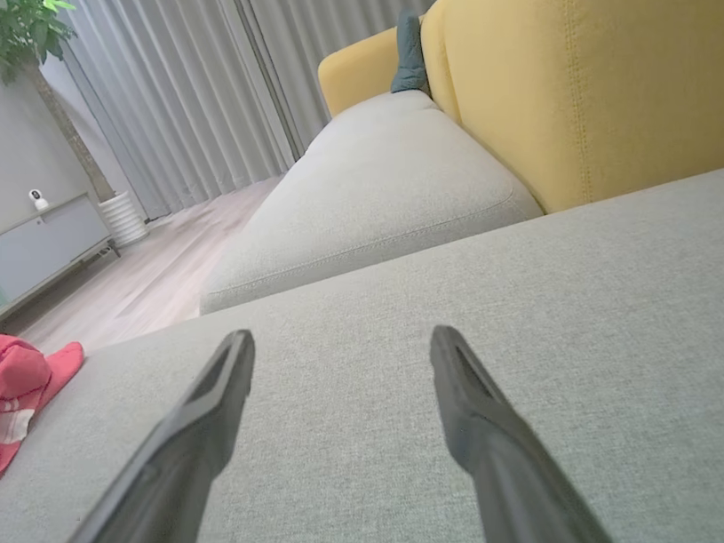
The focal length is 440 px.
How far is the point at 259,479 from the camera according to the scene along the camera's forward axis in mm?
230

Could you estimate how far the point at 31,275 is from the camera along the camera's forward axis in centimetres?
230.6

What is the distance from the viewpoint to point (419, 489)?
195 millimetres

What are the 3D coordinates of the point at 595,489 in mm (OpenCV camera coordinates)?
(94, 87, 172)

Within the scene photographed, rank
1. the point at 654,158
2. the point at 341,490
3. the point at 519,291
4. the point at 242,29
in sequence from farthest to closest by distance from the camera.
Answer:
the point at 242,29, the point at 654,158, the point at 519,291, the point at 341,490

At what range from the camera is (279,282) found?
659 mm

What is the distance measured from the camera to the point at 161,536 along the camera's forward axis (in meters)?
0.059

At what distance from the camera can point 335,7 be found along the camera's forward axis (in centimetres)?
335.0

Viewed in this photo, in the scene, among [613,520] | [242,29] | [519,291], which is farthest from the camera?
[242,29]

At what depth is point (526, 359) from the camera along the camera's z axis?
24.6 cm

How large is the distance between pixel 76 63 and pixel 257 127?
62.58 inches

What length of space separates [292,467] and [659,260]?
0.265 metres

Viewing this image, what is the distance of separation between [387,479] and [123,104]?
4321 mm

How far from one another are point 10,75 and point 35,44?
1.085ft

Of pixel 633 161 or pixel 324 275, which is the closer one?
pixel 633 161

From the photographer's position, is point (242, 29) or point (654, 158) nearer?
point (654, 158)

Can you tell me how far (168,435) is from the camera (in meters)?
0.074

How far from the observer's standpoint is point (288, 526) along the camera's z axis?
0.199m

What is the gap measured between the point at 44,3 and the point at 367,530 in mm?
3908

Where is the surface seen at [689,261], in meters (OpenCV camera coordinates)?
(0.205, -0.006, 0.283)

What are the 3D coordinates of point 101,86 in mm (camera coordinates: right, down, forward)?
(-2190, -1557, 3654)

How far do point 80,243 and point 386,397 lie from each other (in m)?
3.090

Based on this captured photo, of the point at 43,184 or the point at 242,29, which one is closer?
the point at 43,184
